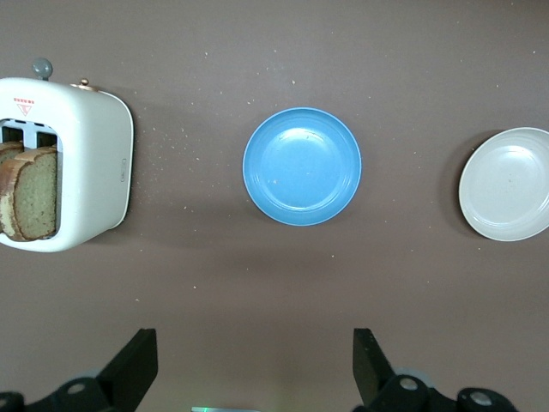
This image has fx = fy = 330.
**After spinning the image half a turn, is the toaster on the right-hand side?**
yes

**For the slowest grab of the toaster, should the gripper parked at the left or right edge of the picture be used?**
right

